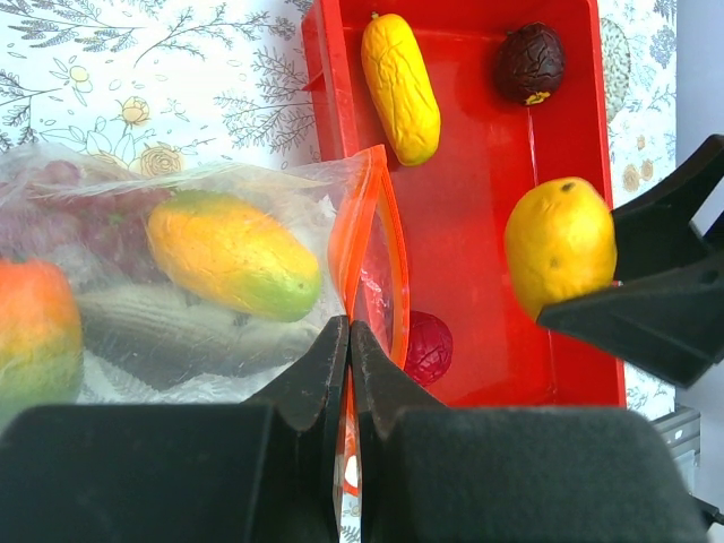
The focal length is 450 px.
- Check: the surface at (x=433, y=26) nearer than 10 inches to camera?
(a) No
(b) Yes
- a
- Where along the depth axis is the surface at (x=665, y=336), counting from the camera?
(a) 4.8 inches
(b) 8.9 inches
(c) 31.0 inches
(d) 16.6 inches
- b
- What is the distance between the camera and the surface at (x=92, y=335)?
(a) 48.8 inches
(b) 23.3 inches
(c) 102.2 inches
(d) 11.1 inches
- d
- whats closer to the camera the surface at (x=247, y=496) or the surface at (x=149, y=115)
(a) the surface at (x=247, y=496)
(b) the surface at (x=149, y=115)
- a
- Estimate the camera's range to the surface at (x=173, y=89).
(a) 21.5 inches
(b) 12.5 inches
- b
